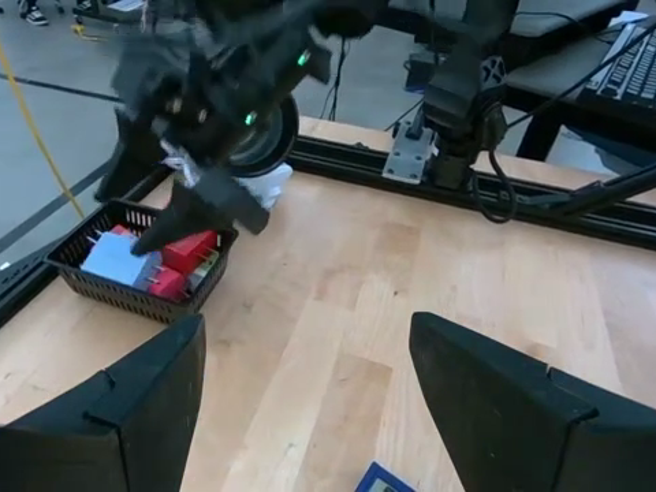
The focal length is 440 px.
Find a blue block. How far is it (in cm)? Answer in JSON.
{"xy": [111, 261], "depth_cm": 40.1}
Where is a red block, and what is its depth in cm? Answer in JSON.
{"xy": [183, 253], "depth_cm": 40.9}
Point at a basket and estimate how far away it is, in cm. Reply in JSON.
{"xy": [126, 213], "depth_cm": 48.2}
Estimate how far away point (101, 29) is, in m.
4.178
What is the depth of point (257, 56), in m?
0.311
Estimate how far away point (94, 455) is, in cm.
5.3
